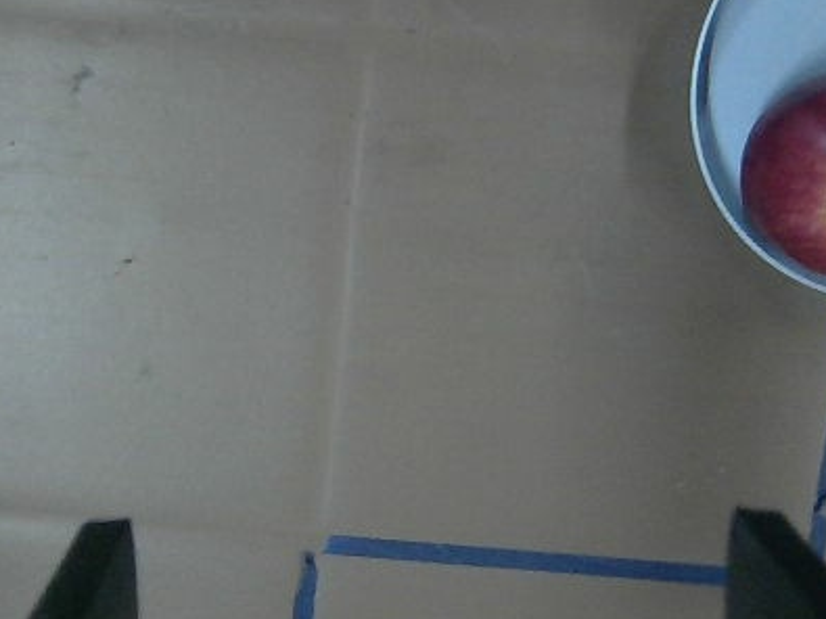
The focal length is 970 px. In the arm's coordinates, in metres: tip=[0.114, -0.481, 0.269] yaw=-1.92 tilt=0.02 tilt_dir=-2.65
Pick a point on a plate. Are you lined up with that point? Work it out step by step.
Plate: at (783, 30)
Where the gripper would land: (378, 253)
Error right in the image ≈ 0.170 m
Error up in the image ≈ 0.093 m
Image right, in the arm's axes = (cos(yaw), sin(yaw)) = (cos(-1.92), sin(-1.92)) = (-0.342, -0.940)
Image up, in the arm's axes = (-sin(yaw), cos(yaw)) = (0.940, -0.342)
Move = error right × image right + error up × image up = 0.170 × (-0.342, -0.940) + 0.093 × (0.940, -0.342) = (0.029, -0.192) m
New position = tip + move = (0.114, -0.481) + (0.029, -0.192) = (0.143, -0.673) m
Distance to move = √(0.029² + (-0.192)²) = 0.194 m
Lined up (within 0.02 m)? 0.194 ≥ 0.02, so no
